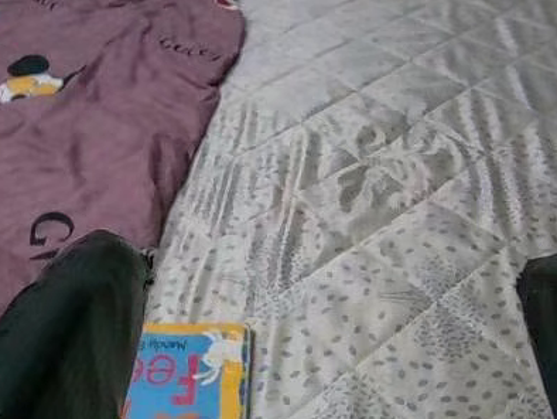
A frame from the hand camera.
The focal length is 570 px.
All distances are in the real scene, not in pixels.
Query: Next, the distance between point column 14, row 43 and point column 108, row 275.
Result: 36 inches.
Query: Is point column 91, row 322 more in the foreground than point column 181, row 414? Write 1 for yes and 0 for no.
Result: 1
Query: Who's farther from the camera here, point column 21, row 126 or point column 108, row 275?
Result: Point column 21, row 126.
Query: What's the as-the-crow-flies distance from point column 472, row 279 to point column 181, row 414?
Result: 10 inches.
